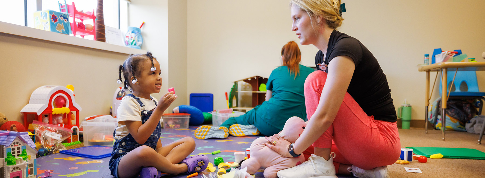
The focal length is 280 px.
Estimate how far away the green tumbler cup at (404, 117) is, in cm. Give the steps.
Edges: (404, 102), (404, 129)
True size ≈ 29.8 cm
Apparent size = 129 − 102 = 27 px
Distance from the camera = focal length × true size / apparent size = 280 × 29.8 / 27 = 309.0 cm
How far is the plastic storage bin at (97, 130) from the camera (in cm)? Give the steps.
Edges: (81, 124), (117, 124)
True size ≈ 27.8 cm
Apparent size = 117 − 81 = 36 px
Distance from the camera = focal length × true size / apparent size = 280 × 27.8 / 36 = 216.2 cm
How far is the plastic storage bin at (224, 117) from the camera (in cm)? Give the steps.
Edges: (211, 113), (245, 113)
True size ≈ 35.5 cm
Apparent size = 245 − 211 = 34 px
Distance from the camera = focal length × true size / apparent size = 280 × 35.5 / 34 = 292.4 cm
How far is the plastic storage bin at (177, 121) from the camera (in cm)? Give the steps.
Edges: (162, 121), (189, 120)
True size ≈ 28.9 cm
Apparent size = √((189 − 162)² + (121 − 120)²) = 27 px
Distance from the camera = focal length × true size / apparent size = 280 × 28.9 / 27 = 299.7 cm
